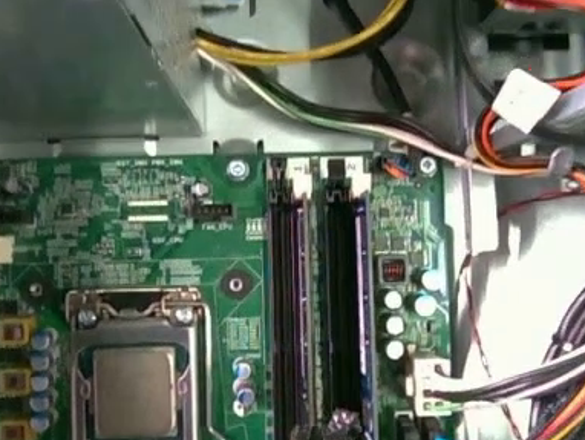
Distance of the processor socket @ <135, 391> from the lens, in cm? 22
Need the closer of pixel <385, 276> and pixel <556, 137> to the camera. pixel <556, 137>
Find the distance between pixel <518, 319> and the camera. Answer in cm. 25
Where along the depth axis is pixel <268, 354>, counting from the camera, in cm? 23
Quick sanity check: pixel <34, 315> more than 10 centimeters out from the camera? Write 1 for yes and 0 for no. 1
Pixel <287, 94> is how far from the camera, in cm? 22
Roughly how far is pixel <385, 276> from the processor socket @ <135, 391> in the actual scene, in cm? 10
